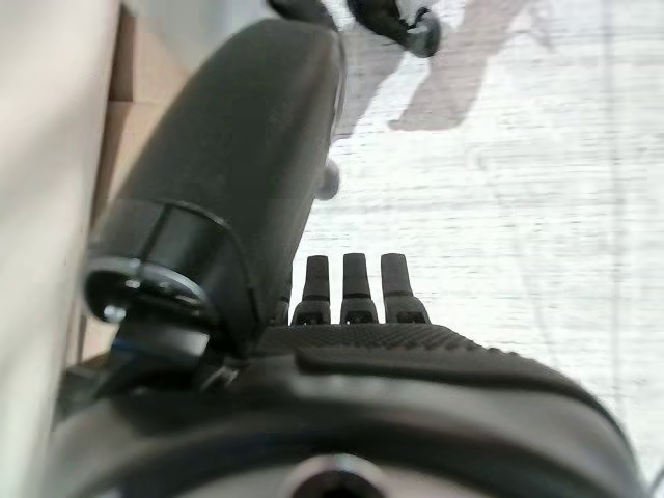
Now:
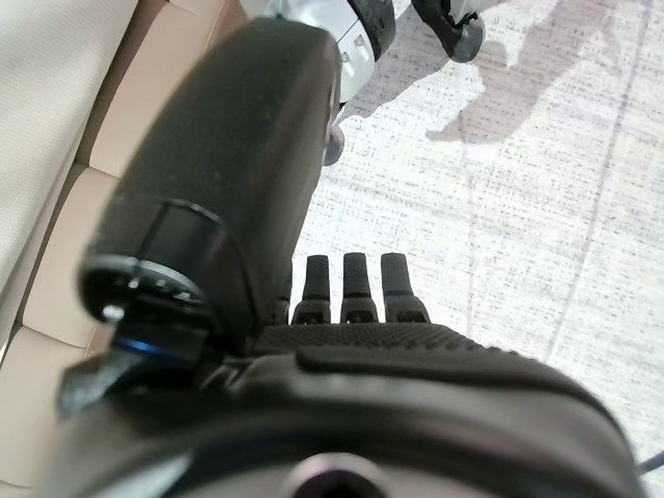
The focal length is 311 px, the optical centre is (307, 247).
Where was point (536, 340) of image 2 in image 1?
[632, 303]
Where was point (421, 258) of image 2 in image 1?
[471, 257]
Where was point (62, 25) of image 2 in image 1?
[54, 157]
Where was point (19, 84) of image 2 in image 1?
[27, 226]
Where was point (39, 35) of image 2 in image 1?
[35, 174]
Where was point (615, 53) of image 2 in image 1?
out of view
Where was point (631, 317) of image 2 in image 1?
out of view
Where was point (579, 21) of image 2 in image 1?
out of view
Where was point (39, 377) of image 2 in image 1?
out of view
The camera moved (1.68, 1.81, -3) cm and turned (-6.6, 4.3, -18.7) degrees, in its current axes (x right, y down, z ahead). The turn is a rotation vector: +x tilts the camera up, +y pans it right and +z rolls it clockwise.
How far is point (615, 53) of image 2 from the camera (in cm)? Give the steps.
Same point in image 1: out of view, so can't triangulate
Depth by eye ≈ 60.5 cm
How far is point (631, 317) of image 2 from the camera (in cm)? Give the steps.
Same point in image 1: out of view, so can't triangulate
Depth by eye ≈ 64.4 cm
